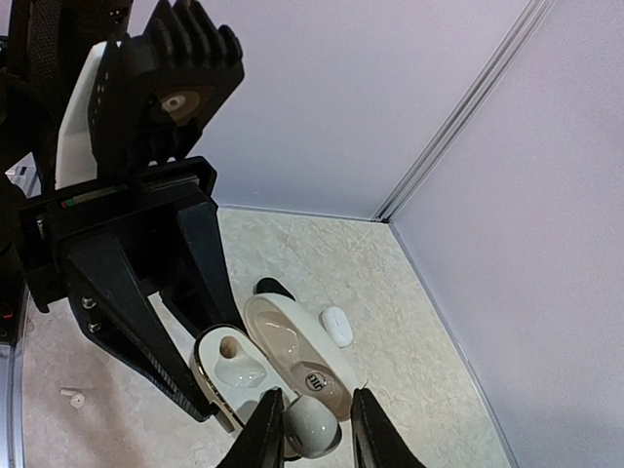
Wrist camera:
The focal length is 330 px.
You point straight at the charging case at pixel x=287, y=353 after moving 10mm left and 4mm up.
The axial distance from the jaws to the charging case is 19mm.
The distance separating the earbud at pixel x=313, y=431 from the fingertips is 12mm.
